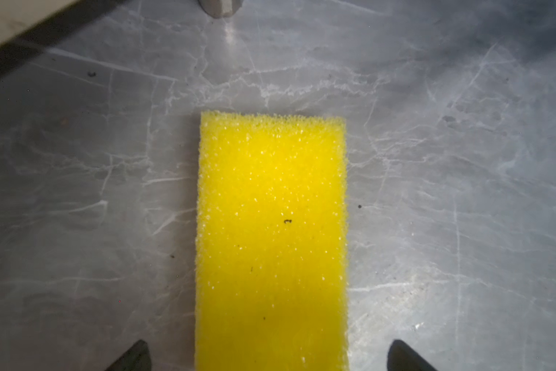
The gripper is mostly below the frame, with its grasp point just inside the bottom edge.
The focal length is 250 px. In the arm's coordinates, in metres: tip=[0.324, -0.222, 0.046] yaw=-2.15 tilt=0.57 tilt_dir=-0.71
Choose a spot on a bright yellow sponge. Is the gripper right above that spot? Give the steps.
Bright yellow sponge: at (273, 218)
Where the gripper would land: (265, 342)
Gap right in the image ≈ 0.004 m
Gap up in the image ≈ 0.050 m
Image right, in the arm's axes = (cos(yaw), sin(yaw)) = (cos(-2.15), sin(-2.15)) = (-0.547, -0.837)
Image up, in the arm's axes = (-sin(yaw), cos(yaw)) = (0.837, -0.547)
Move = gap right * image right + gap up * image up = 0.004 * (-0.547, -0.837) + 0.050 * (0.837, -0.547) = (0.040, -0.031) m
New position = tip + move = (0.324, -0.222) + (0.040, -0.031) = (0.364, -0.253) m
Distance to move = sqrt(0.040^2 + (-0.031)^2) = 0.051 m
Lined up (within 0.02 m)? 0.051 >= 0.02, so no
